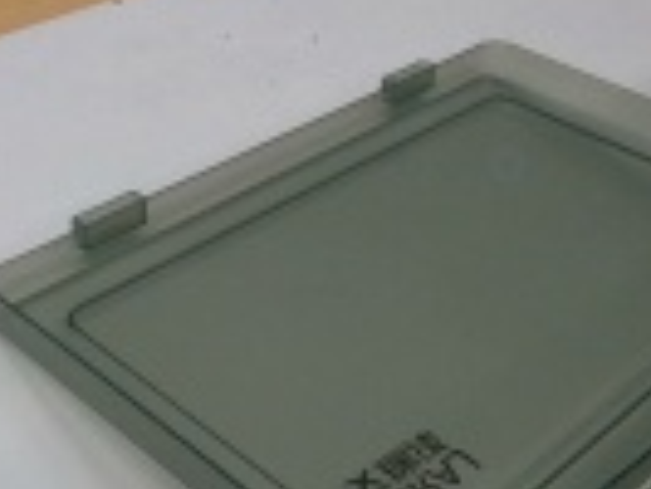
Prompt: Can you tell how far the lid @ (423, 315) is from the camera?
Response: 27.5 cm.

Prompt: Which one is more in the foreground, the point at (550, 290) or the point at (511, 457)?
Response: That would be the point at (511, 457).

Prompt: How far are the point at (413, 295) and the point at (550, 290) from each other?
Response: Around 3.9 cm, point to point.

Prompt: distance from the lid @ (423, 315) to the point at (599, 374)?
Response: approx 4.6 cm

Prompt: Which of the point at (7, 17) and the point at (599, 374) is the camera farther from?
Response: It's the point at (7, 17).

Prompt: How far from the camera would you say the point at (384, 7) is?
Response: That's 39.7 cm.

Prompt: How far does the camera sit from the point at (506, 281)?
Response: 29.1 cm from the camera.

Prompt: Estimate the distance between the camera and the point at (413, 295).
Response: I'd say 28.0 cm.

